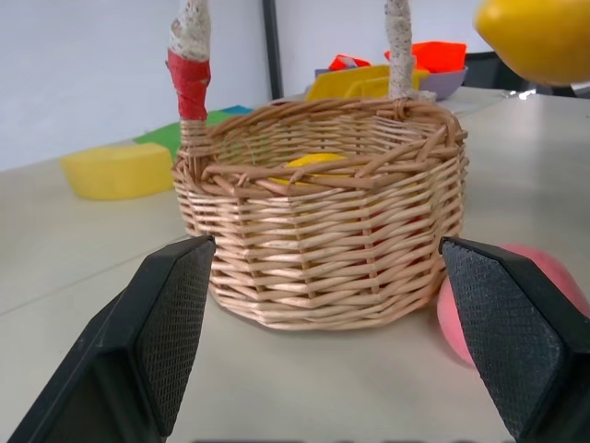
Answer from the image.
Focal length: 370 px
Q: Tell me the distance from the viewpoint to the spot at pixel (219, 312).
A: Around 245 mm.
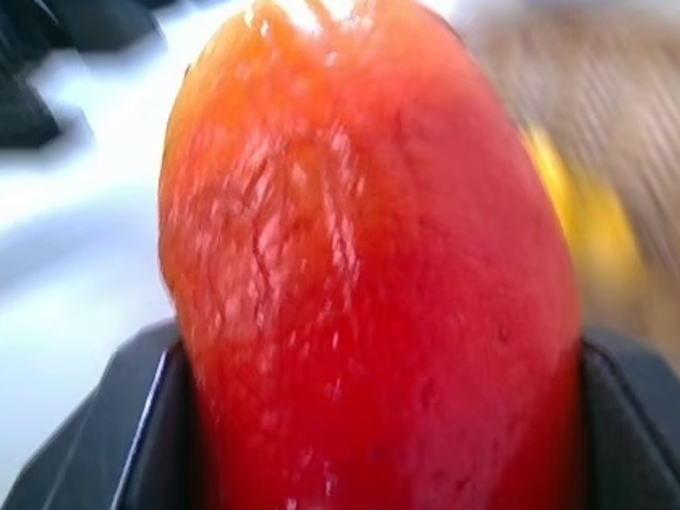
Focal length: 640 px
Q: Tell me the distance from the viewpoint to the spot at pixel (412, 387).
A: Around 64 mm.
